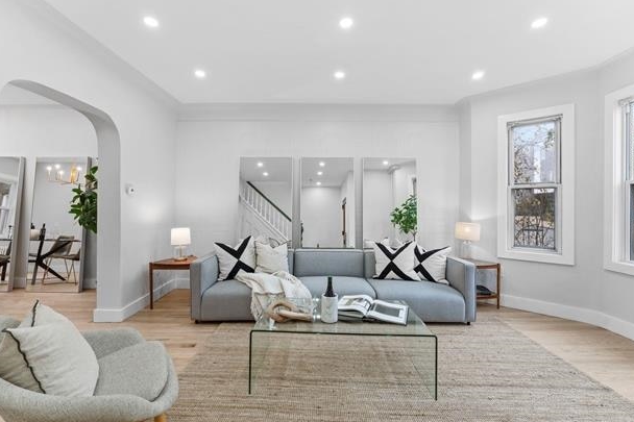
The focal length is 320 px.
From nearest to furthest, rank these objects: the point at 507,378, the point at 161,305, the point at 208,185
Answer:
the point at 507,378, the point at 161,305, the point at 208,185

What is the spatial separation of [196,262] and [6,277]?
10.6 feet

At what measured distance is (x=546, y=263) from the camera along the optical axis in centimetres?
377

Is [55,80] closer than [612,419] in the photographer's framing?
No

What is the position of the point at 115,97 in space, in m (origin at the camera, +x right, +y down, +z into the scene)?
(-2.06, -1.16, 3.28)

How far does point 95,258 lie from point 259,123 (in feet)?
10.3

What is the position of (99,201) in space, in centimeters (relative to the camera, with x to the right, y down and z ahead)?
(-229, -10, 338)

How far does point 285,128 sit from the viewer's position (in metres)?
4.64

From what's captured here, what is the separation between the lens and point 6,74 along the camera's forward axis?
7.02 ft

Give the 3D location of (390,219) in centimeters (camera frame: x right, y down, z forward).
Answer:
(102, 12, 454)

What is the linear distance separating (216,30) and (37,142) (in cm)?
394

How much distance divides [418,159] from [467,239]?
1.29m

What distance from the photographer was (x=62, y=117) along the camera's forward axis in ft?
15.7

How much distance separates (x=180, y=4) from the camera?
2.31m

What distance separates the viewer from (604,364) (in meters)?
2.60

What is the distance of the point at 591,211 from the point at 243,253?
3.82 metres

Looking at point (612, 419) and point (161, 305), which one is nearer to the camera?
point (612, 419)

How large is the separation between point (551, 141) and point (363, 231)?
97.6 inches

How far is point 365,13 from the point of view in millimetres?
2426

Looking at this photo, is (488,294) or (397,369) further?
(488,294)

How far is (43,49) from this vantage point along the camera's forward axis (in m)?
2.43

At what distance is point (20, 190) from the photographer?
4.59m

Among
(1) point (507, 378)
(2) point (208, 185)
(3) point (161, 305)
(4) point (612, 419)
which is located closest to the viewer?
(4) point (612, 419)
